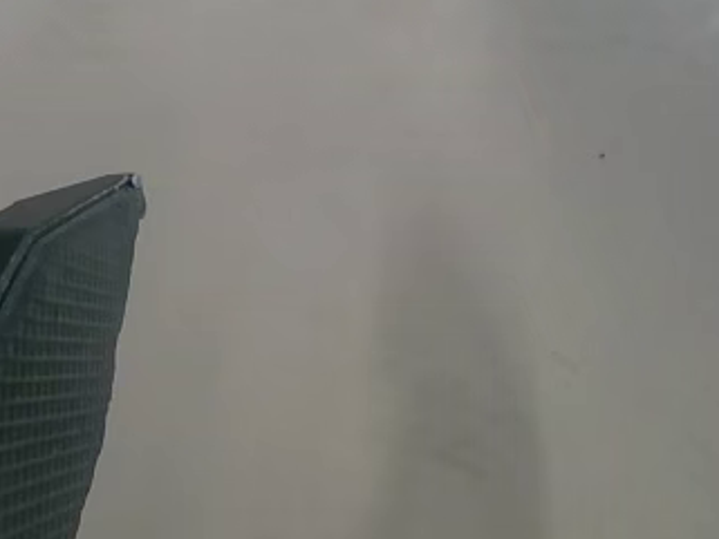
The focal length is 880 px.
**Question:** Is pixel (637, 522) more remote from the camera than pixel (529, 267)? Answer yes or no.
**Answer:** No.

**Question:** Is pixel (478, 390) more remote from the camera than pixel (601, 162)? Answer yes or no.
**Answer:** No.

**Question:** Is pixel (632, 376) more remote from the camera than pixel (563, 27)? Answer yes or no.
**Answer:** No.

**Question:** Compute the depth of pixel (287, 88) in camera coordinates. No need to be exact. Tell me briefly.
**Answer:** Close to 23 cm.

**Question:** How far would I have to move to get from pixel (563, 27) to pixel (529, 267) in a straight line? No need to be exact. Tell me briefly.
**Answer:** Best guess: 10 cm.

